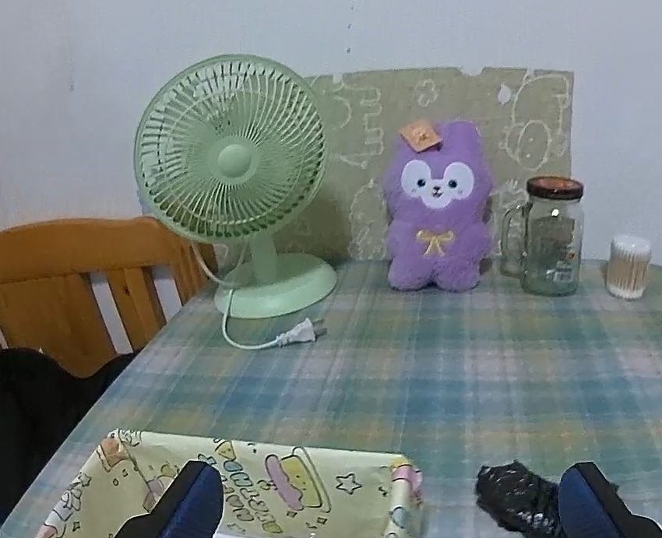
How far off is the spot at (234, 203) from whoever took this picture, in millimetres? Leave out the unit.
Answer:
509
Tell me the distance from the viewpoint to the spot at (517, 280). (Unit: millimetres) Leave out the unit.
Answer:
609
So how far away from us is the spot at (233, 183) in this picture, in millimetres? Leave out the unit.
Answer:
496
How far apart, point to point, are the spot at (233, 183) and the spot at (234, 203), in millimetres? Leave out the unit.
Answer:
24
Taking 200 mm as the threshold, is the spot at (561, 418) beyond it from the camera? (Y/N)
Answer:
Y.
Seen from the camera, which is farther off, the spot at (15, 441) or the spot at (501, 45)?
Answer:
spot at (15, 441)
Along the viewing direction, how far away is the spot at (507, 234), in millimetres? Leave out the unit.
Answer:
657
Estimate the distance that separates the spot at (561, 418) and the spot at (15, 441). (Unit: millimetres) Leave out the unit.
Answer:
838
